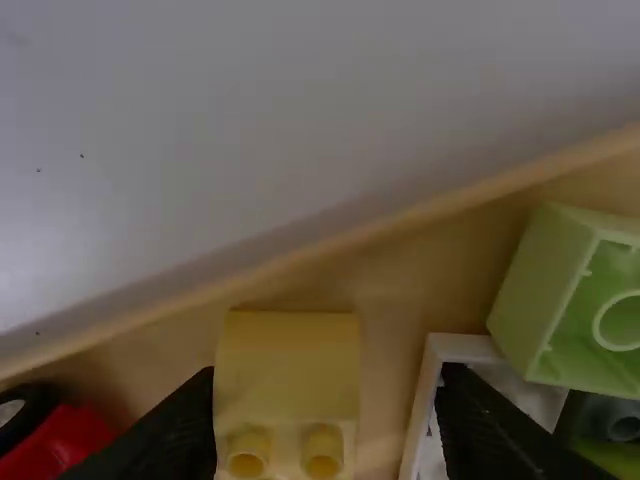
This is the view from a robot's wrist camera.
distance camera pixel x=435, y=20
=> Approximately 0.076 m.
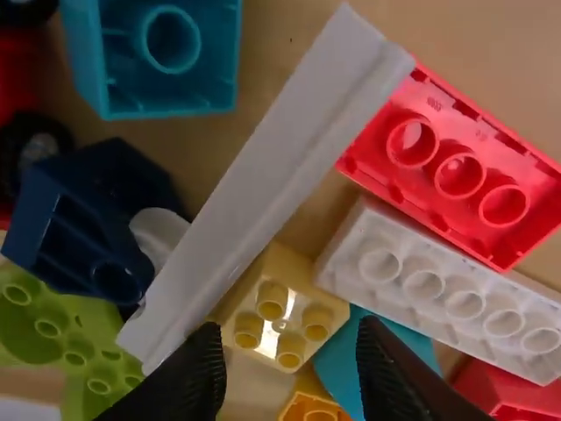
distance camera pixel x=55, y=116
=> Approximately 0.102 m.
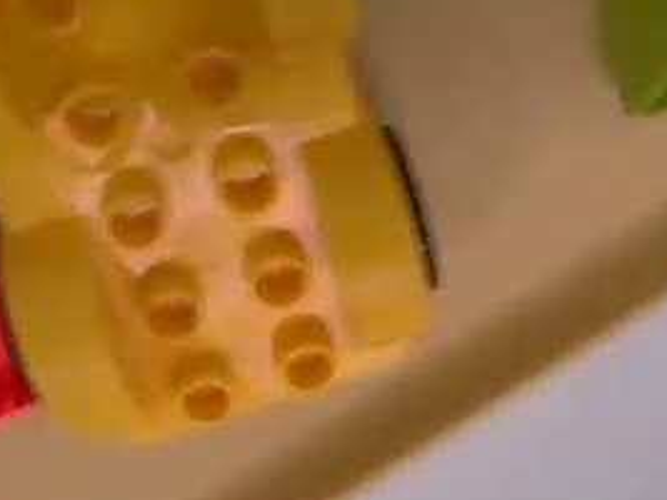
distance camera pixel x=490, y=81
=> Approximately 0.156 m.
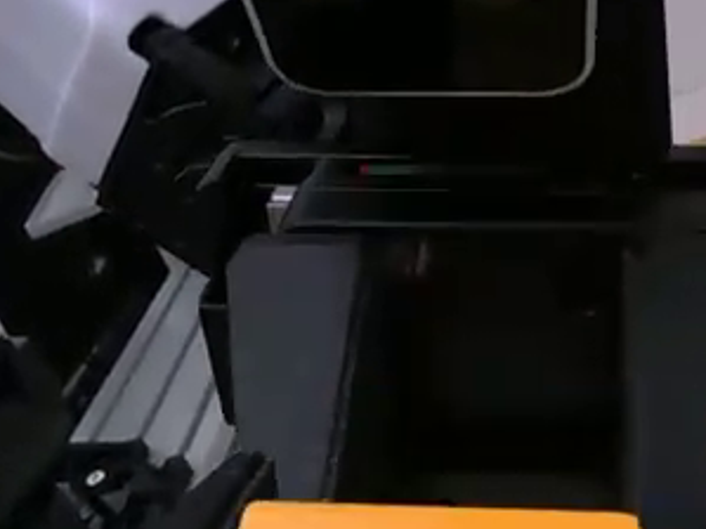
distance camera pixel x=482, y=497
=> Approximately 0.147 m.
